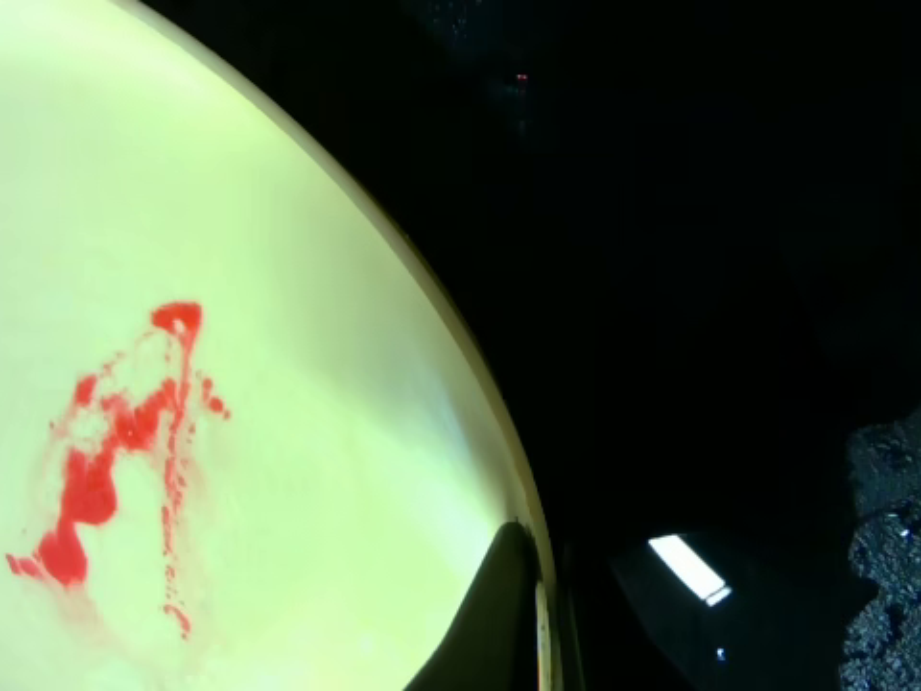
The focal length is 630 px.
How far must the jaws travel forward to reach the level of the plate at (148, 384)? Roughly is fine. 2 cm
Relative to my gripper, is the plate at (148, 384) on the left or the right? left
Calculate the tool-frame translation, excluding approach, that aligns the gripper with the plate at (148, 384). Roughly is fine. 6 cm left / 2 cm up
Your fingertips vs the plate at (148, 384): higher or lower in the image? lower
